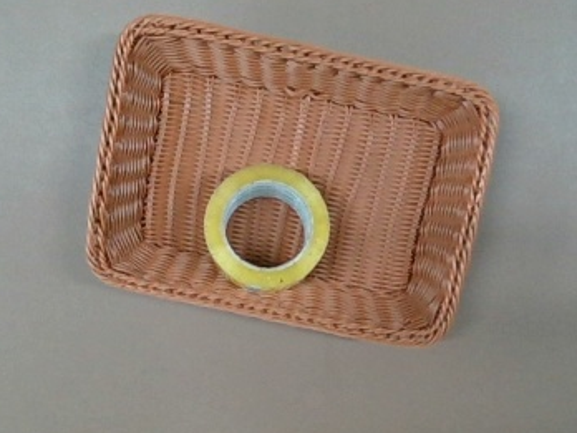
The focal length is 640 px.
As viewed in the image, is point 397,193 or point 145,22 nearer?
point 145,22

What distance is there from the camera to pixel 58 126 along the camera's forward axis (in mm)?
573

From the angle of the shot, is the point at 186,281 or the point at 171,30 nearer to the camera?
the point at 171,30

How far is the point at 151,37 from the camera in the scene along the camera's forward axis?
51.6cm

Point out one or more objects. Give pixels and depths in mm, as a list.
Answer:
- basket [287, 317]: 534 mm

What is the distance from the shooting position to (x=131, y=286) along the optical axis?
53.6 centimetres

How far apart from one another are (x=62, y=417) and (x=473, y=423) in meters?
0.387

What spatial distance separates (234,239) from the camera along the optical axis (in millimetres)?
581

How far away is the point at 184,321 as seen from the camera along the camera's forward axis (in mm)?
587

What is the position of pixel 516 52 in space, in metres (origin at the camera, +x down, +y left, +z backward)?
(-0.144, -0.200, -0.570)

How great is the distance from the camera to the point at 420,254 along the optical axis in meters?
0.576

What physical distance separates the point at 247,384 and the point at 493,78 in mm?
353

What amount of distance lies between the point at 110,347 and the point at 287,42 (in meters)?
0.315

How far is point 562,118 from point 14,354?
0.543 meters

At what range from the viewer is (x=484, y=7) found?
0.567 metres

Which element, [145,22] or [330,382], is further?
[330,382]

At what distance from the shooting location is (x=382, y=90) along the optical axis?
0.532 m

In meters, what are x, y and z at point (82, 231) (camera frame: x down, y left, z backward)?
(0.014, 0.185, -0.578)
